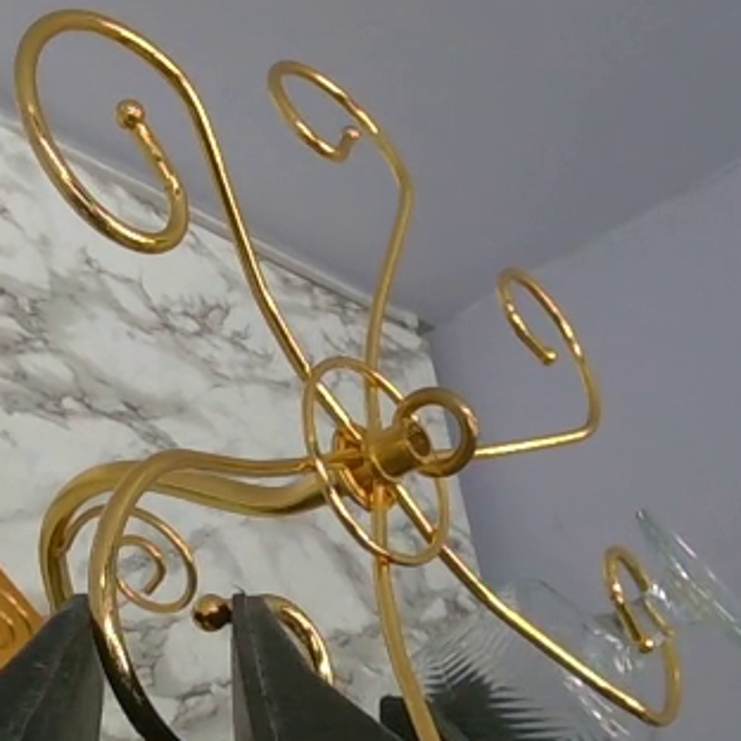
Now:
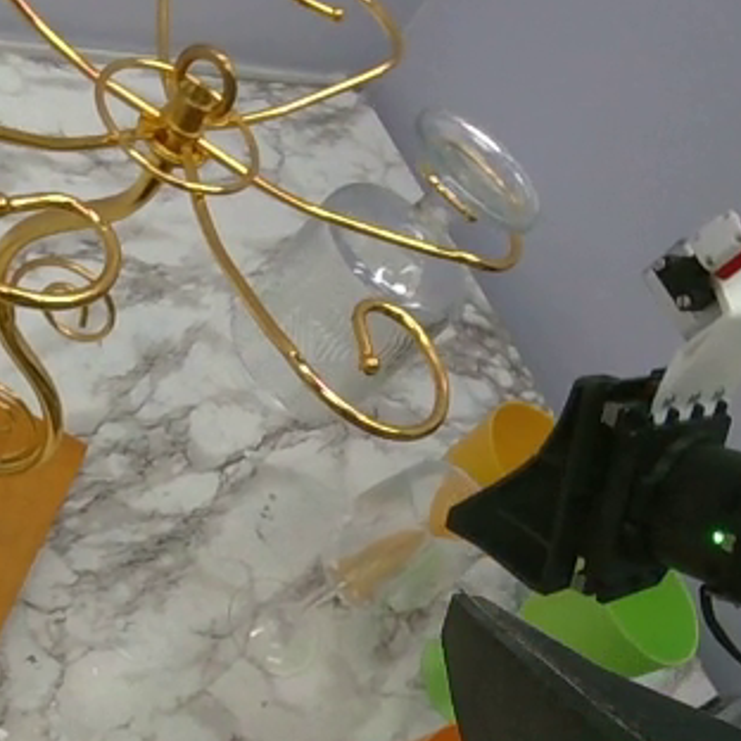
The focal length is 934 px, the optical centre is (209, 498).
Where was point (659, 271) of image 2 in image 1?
moved
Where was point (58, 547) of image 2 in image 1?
out of view
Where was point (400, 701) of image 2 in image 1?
out of view
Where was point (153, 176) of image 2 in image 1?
[325, 504]
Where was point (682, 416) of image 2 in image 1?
out of view
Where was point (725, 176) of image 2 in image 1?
out of view
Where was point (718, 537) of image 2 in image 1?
out of view
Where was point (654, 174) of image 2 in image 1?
[684, 535]
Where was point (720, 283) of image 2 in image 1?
out of view
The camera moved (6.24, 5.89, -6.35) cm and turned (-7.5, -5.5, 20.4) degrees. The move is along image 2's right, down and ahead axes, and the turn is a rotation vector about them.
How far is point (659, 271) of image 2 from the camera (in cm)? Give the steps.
Same point in image 1: it moved, so can't triangulate
Estimated depth ≈ 38.0 cm
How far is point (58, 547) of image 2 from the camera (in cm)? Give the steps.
Same point in image 1: out of view, so can't triangulate
Estimated depth ≈ 57.0 cm
